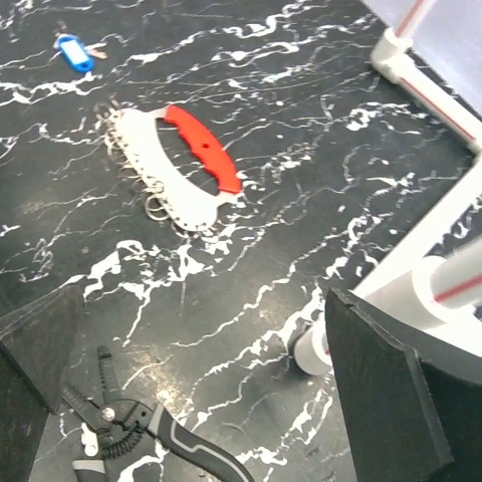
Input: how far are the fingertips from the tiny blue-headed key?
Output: 40.9 cm
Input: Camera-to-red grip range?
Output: 43.4 cm
